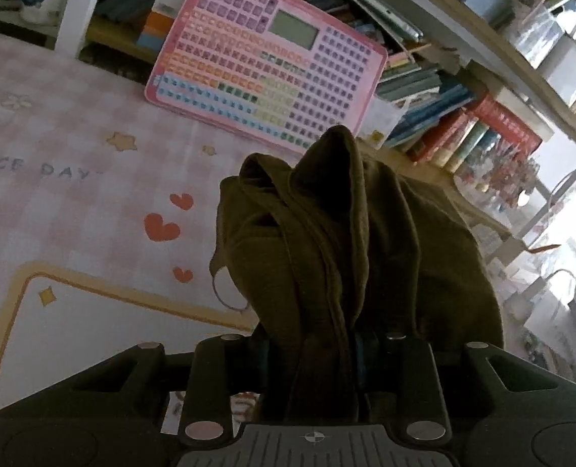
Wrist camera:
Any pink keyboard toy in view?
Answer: yes
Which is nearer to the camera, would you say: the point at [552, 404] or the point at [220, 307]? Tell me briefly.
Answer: It's the point at [552, 404].
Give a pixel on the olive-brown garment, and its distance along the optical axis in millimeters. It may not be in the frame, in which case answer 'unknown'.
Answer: [346, 245], 127mm
